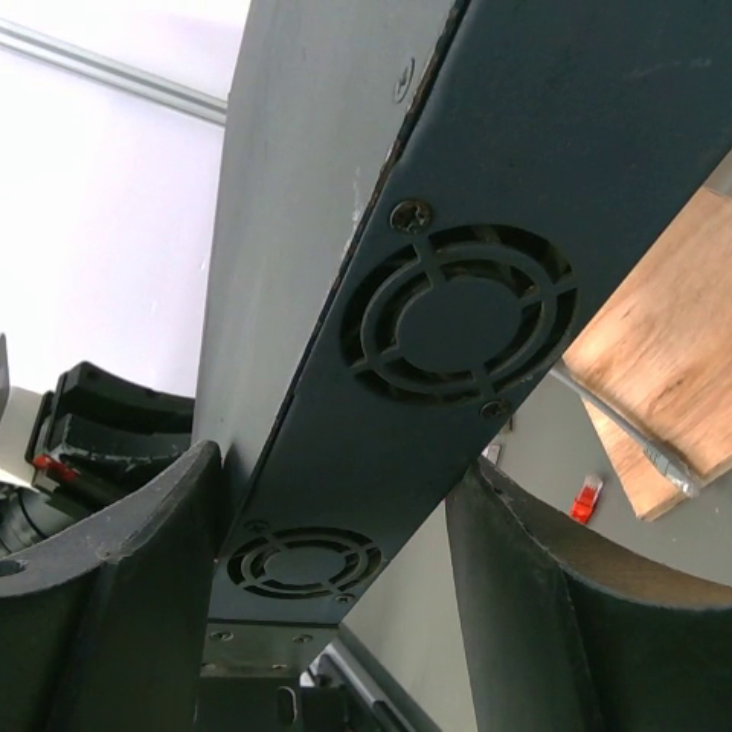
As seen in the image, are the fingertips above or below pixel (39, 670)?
Above.
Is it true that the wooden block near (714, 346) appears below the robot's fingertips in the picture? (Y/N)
N.
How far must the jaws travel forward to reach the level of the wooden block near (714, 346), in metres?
0.162
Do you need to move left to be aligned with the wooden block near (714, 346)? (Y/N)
N.
